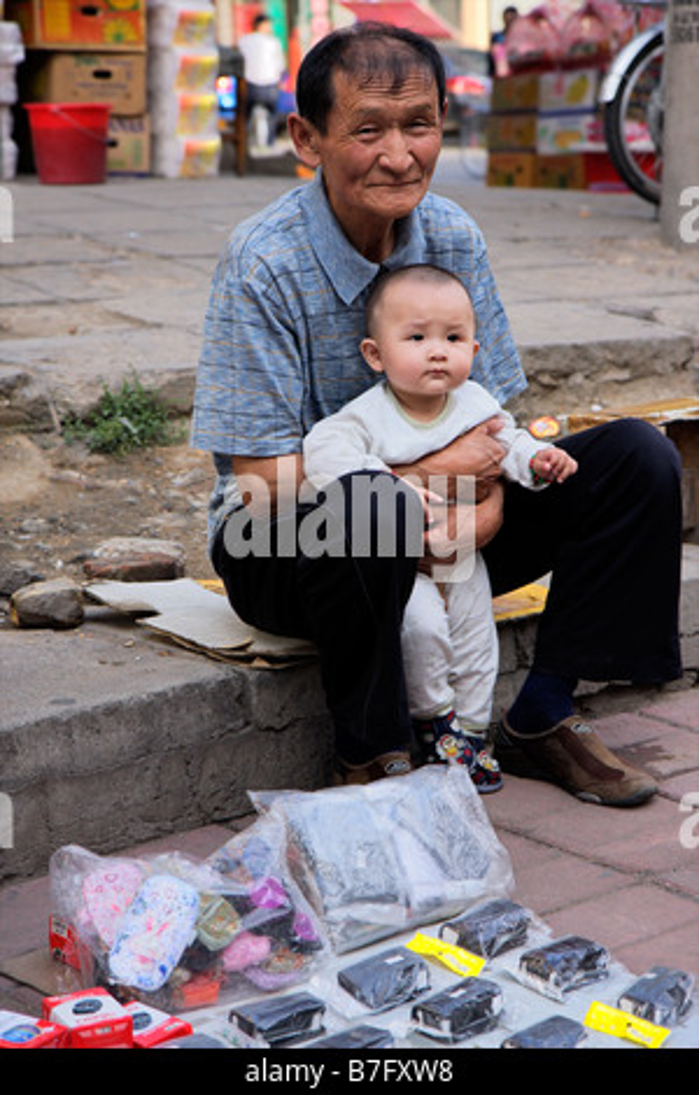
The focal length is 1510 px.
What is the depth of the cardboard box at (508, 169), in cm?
980.1
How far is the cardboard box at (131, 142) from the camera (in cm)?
868.0
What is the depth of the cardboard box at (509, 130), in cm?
980.5
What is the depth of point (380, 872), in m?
2.250
